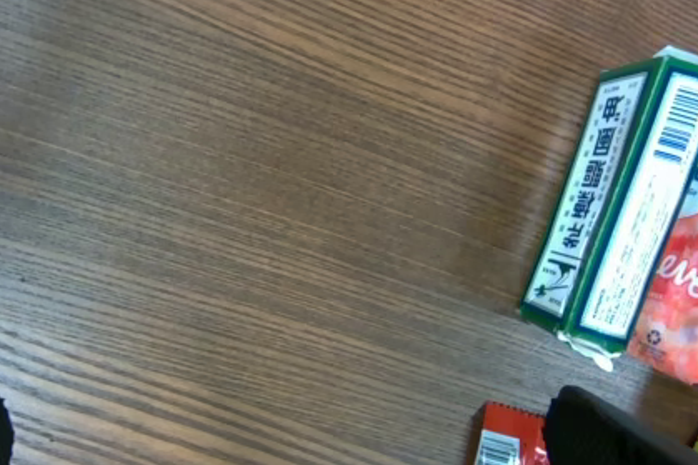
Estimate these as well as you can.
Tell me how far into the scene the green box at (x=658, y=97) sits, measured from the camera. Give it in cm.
approximately 16.6 cm
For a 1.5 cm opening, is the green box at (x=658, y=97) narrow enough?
no
